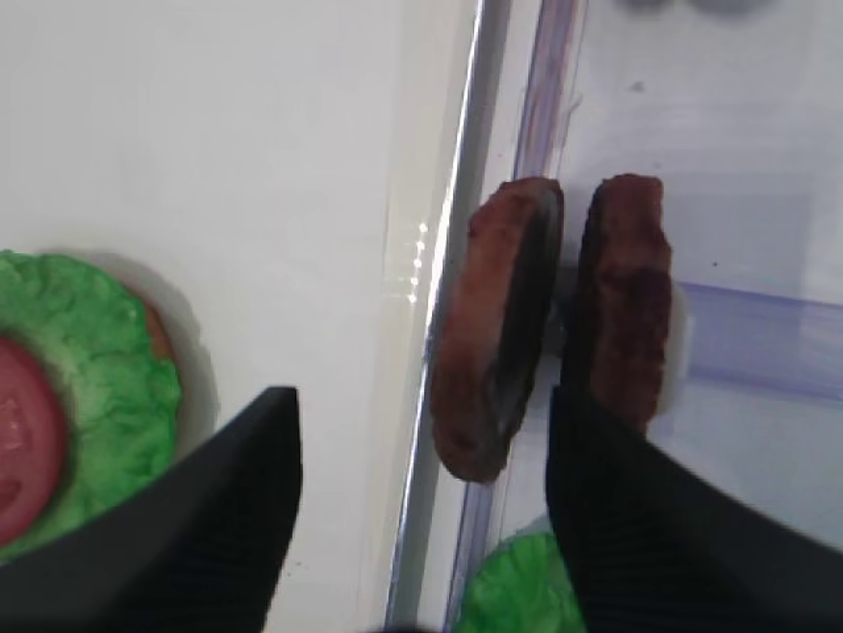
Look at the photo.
The horizontal and vertical correction to target the meat patty at 493,329 is 0.016 m right and 0.014 m up.
Measured from the camera, the meat patty at 493,329 is 0.145 m away.
